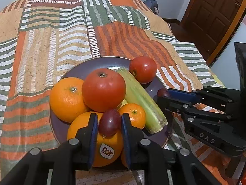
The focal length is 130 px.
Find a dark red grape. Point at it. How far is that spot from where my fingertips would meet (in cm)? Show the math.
Where the fingertips would meet: at (110, 118), depth ≈ 13.1 cm
Dark red grape: at (109, 122), depth ≈ 11.0 cm
Forward = object depth - fingertip depth = 11.0 - 13.1 = -2.1 cm
Right of the fingertips ≈ 0.0 cm
Down from the fingertips ≈ -0.1 cm
Distance = √(forward² + right² + down²) = √((-2.1)² + 0.0² + (-0.1)²) = 2.1 cm
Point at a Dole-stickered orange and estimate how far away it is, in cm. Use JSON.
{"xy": [106, 149], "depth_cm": 11.6}
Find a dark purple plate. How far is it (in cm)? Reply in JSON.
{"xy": [76, 73], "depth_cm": 21.9}
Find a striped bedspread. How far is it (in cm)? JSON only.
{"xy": [36, 49], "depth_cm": 24.8}
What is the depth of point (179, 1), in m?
1.484
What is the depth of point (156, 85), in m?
0.218
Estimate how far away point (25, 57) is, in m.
0.233
